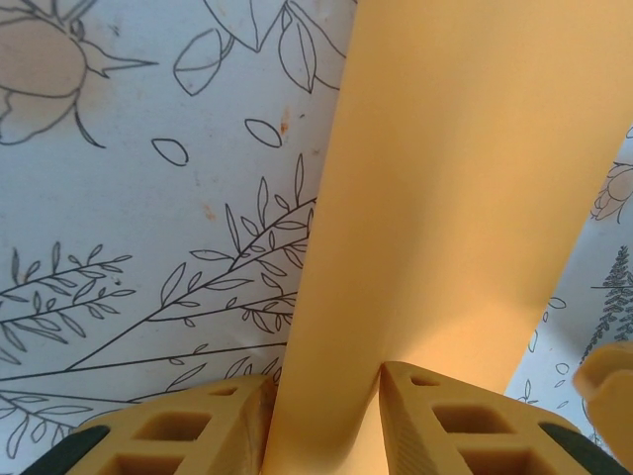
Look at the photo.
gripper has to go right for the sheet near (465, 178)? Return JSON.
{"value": true}
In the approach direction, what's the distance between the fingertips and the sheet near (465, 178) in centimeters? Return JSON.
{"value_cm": 1.2}
